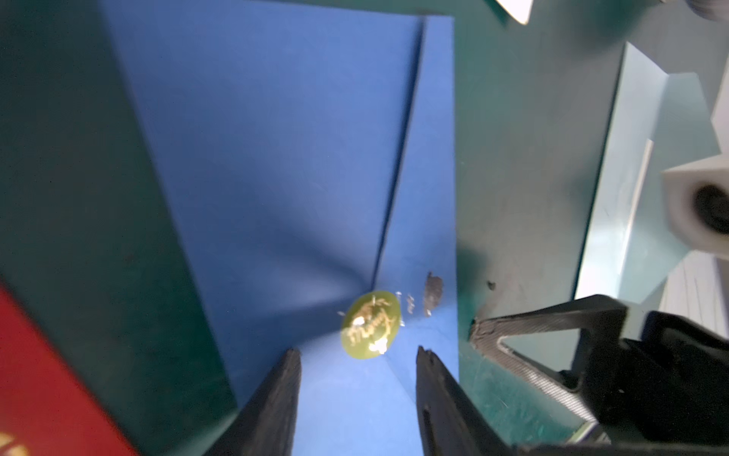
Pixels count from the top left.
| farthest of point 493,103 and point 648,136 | Point 648,136. |
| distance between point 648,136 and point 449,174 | 11.1 inches. |
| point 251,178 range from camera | 3.0 inches. |
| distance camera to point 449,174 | 4.7 inches. |
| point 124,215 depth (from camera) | 2.5 inches. |
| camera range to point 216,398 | 3.3 inches. |
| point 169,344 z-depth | 2.9 inches. |
